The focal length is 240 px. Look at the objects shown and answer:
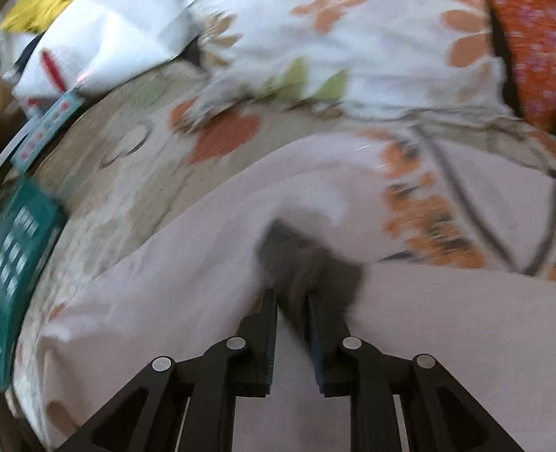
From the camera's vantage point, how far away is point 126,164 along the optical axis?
27.7 centimetres

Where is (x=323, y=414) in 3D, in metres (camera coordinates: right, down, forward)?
(0.023, 0.097, 0.096)

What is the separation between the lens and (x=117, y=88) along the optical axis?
1.301 ft

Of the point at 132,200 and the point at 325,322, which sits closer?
the point at 325,322

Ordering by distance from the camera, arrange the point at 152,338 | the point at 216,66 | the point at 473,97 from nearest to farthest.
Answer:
the point at 152,338, the point at 473,97, the point at 216,66

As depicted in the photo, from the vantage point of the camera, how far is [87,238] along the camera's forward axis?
0.704ft

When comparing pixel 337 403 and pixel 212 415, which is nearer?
pixel 212 415

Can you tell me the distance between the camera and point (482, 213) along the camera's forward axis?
133mm

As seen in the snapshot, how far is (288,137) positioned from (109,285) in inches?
8.67

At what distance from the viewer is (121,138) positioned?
33.6 centimetres

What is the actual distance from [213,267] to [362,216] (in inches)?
4.32

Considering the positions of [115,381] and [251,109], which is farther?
[251,109]

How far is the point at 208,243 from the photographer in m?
0.181

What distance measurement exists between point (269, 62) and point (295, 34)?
5.0 centimetres

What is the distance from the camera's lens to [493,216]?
0.128m

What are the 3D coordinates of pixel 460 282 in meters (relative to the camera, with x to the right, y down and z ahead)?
(0.112, 0.034, 0.115)

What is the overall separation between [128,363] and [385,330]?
0.568 ft

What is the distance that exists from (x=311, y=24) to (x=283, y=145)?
0.140 m

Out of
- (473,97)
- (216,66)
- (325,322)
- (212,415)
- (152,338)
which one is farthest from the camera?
(216,66)

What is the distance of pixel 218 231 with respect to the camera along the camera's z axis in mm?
184

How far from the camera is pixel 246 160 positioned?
22.4 centimetres

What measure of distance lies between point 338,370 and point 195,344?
0.106 meters

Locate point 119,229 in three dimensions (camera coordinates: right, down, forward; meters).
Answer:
(-0.161, 0.002, 0.209)
